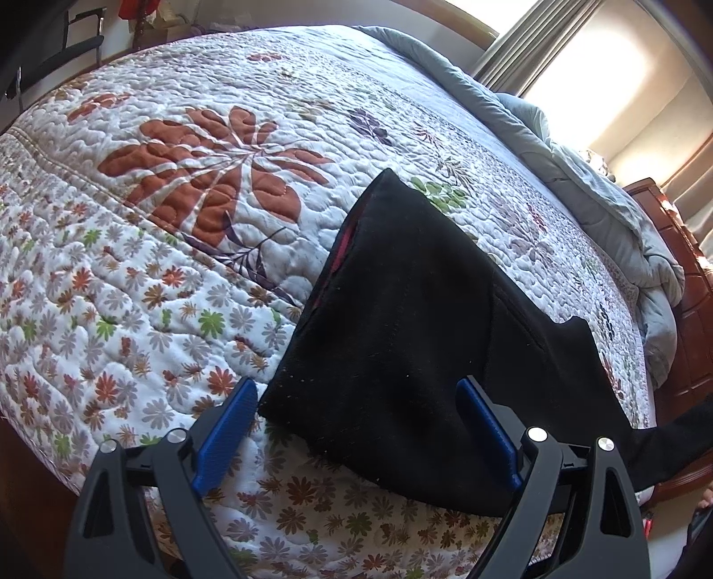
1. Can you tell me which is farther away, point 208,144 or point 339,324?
Point 208,144.
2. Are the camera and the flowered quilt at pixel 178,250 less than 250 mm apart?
Yes.
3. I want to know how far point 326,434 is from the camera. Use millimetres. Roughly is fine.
Roughly 85 mm.
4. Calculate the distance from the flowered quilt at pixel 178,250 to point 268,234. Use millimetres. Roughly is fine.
Roughly 55 mm.
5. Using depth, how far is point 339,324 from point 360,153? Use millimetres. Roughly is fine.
Roughly 214 mm.
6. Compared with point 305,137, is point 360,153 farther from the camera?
Yes.
